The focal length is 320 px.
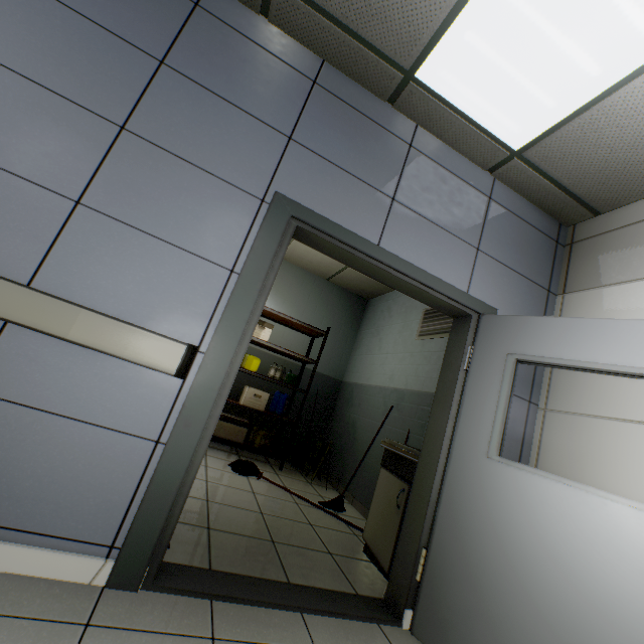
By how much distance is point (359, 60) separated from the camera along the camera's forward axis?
2176 millimetres

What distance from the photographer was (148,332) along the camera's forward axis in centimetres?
162

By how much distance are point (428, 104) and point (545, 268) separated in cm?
168

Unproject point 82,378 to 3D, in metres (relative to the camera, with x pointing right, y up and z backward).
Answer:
(-1.16, -0.27, -1.55)

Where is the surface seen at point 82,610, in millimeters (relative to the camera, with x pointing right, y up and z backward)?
(-974, -1170, -1307)

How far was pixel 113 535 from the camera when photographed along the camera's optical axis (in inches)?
59.8

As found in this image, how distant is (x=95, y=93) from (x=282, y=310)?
13.9 feet

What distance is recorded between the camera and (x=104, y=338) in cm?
155

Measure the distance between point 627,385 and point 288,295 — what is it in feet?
15.3

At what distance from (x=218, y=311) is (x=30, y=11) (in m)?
1.80

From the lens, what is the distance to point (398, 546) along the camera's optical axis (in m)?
2.20

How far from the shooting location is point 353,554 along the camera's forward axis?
2723 millimetres

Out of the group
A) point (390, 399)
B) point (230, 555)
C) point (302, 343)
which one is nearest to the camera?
point (230, 555)

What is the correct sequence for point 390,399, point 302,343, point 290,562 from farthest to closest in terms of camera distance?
point 302,343
point 390,399
point 290,562

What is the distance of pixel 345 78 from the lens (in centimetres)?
230

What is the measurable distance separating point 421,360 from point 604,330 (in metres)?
2.34

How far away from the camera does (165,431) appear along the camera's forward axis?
5.40 ft

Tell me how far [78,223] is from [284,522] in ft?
9.07

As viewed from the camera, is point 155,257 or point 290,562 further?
point 290,562

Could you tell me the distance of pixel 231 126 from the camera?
1962 millimetres

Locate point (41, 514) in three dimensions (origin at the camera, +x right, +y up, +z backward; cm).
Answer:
(-125, -86, -144)

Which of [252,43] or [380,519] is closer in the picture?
[252,43]

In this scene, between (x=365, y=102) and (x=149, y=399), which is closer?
(x=149, y=399)
